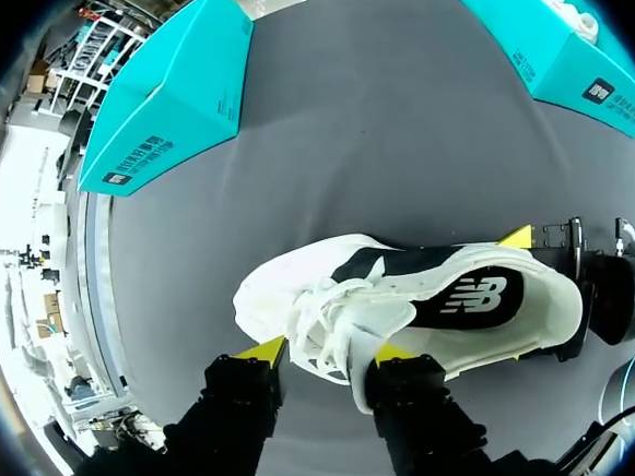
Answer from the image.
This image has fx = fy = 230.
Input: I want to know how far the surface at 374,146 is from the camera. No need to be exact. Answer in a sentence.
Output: The surface at 374,146 lies at roughly 22 cm from the camera.
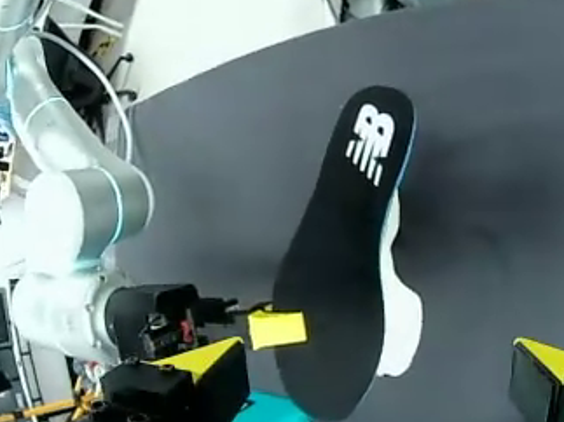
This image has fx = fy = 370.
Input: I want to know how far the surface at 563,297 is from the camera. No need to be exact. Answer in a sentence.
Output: The surface at 563,297 lies at roughly 38 cm from the camera.
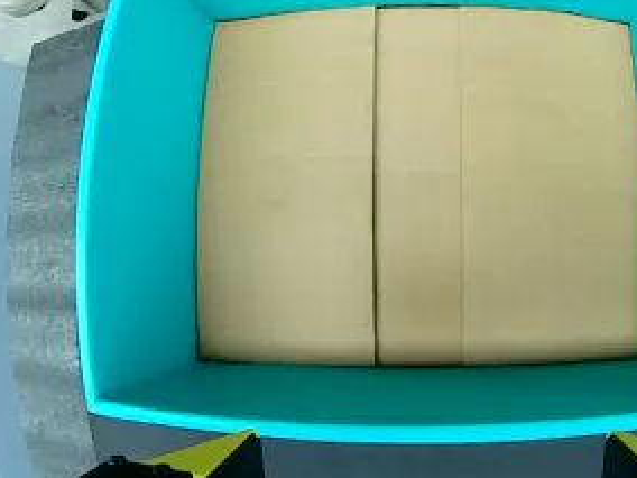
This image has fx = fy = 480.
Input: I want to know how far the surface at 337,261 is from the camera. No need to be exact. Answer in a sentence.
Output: The surface at 337,261 lies at roughly 34 cm from the camera.
